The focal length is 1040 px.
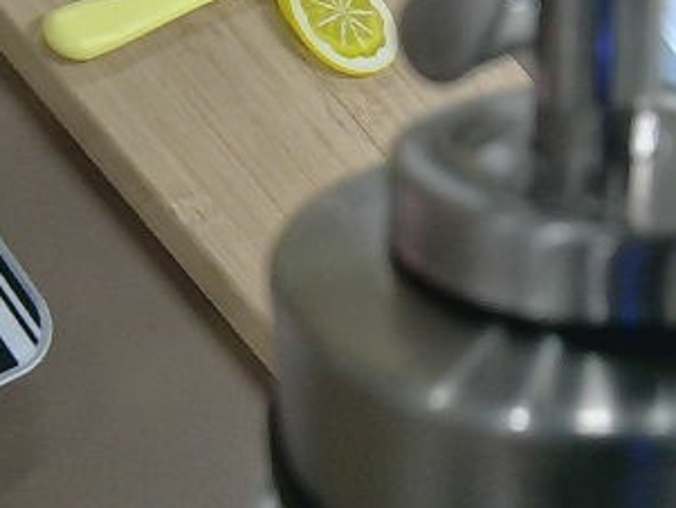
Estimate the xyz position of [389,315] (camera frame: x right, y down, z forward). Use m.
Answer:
(0.012, 0.015, 0.244)

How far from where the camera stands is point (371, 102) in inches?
18.42

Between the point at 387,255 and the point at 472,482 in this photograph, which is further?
the point at 387,255

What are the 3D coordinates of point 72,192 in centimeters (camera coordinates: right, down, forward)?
(-9.4, -2.2, 38.9)

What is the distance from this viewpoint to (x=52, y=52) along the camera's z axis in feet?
1.290

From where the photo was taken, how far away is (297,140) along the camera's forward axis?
0.433 metres

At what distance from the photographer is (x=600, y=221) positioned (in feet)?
0.722

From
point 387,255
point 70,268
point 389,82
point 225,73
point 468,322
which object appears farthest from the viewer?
point 389,82

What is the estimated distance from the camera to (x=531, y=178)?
0.233 metres

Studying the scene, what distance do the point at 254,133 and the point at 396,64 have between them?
0.098 meters

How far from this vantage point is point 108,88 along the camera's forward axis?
39.8cm

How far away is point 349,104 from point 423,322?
0.237m

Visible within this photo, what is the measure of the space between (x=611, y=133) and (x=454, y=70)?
0.038 meters

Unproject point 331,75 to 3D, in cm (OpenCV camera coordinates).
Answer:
(-0.3, -7.8, 46.4)

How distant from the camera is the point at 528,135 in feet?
0.797

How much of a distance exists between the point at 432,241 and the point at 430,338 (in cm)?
2.3

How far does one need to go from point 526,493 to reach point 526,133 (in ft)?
0.284

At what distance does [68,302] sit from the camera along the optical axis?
365 mm

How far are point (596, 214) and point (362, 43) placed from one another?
270 mm

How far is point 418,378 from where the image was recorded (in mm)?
224

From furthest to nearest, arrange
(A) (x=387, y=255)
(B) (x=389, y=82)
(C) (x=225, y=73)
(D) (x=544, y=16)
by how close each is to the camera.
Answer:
(B) (x=389, y=82) → (C) (x=225, y=73) → (A) (x=387, y=255) → (D) (x=544, y=16)

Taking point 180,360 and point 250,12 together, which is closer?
point 180,360

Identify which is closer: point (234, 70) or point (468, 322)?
point (468, 322)
